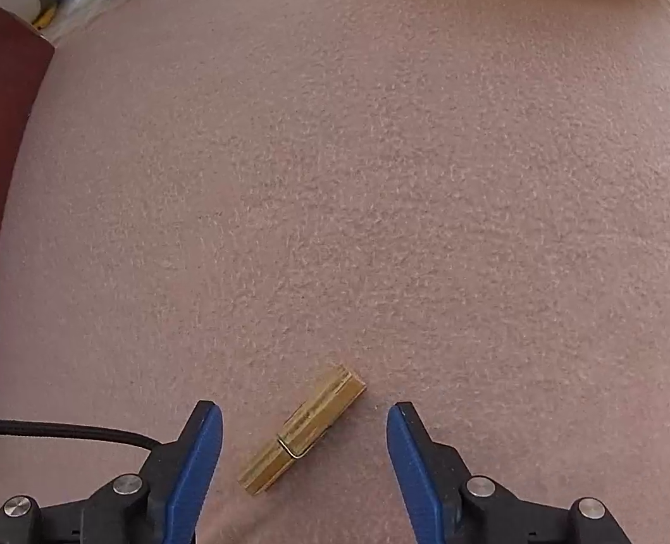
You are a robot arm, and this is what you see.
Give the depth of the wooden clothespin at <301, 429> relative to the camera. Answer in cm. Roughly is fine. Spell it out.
thirteen centimetres
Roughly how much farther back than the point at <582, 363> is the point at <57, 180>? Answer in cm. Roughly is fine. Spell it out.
eight centimetres
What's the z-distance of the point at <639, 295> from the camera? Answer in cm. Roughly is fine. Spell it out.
thirteen centimetres
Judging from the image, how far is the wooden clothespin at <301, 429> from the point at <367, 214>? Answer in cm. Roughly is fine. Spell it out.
nine centimetres
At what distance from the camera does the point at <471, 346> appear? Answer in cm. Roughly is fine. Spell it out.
fourteen centimetres
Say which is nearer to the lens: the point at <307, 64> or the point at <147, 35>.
the point at <307, 64>
